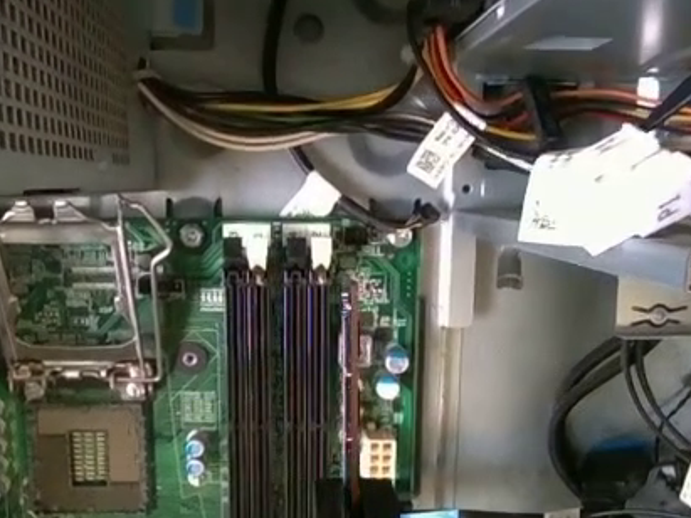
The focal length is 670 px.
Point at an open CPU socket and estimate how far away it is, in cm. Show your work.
Location: (89, 453)
Opposite edges: (4, 354), (162, 354)
Size in the image = 162 - 4 = 158 px
Physical size ≈ 5.3 cm
Distance = focal length × physical size / size in the image = 670 × 5.3 / 158 = 22.5 cm
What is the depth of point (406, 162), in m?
0.237
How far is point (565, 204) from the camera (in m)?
0.126
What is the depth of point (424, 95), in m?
0.227
